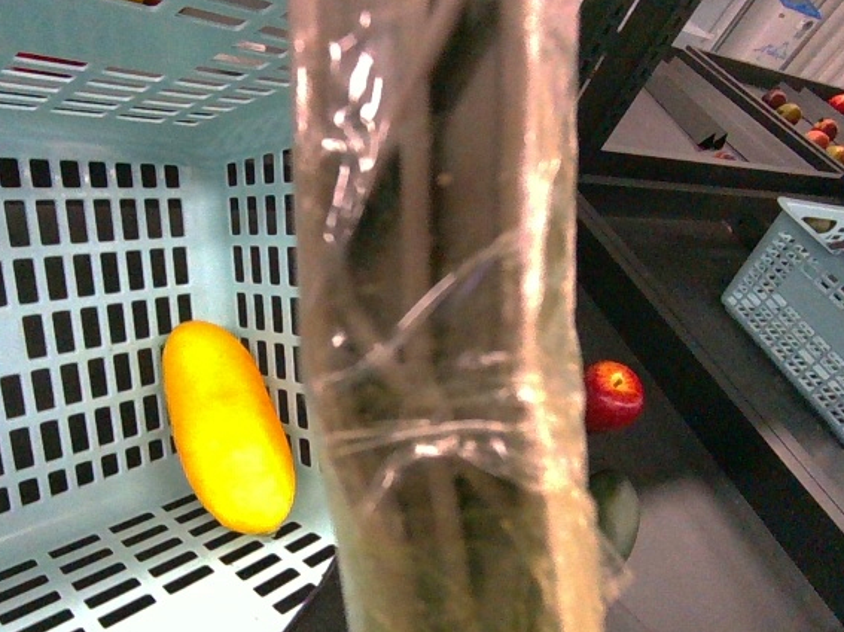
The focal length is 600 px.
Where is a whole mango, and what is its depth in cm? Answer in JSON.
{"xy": [229, 424], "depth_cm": 31.0}
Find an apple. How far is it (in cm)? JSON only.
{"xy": [615, 393], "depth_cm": 67.3}
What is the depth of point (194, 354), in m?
0.325
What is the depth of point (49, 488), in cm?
31.0
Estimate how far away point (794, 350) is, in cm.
89.6
